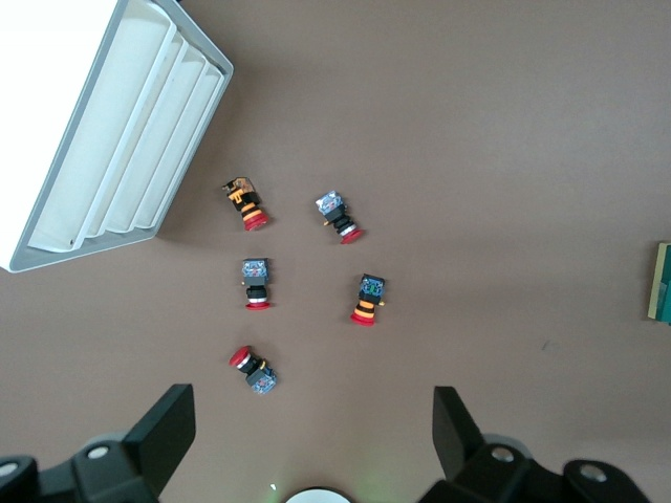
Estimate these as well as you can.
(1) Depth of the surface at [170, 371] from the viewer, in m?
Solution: Around 0.671 m.
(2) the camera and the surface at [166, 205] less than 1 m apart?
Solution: Yes
